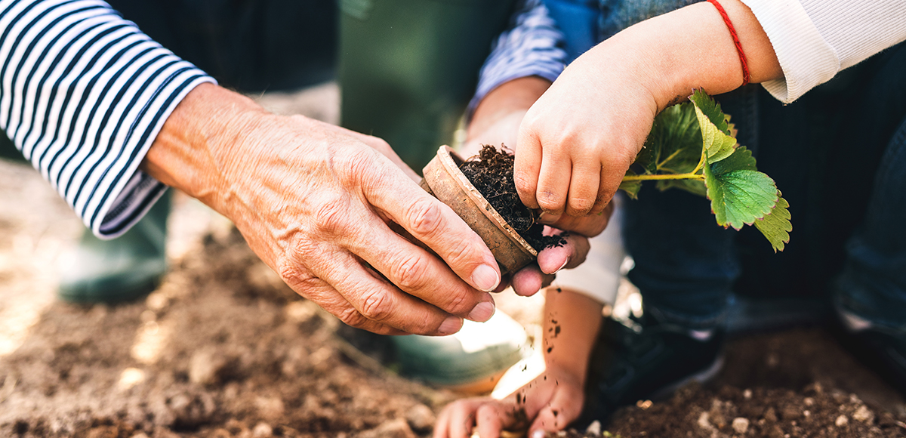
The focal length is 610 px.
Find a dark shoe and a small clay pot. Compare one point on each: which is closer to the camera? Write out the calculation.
Dark shoe: pixel (647, 362), depth ≈ 46.0 cm
Small clay pot: pixel (476, 211), depth ≈ 31.3 cm
Depths: 31.3 < 46.0
Closer: small clay pot
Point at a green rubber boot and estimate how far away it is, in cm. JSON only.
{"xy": [118, 262], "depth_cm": 59.9}
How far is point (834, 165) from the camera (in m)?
0.462
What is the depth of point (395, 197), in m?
0.307
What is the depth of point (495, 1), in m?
0.521
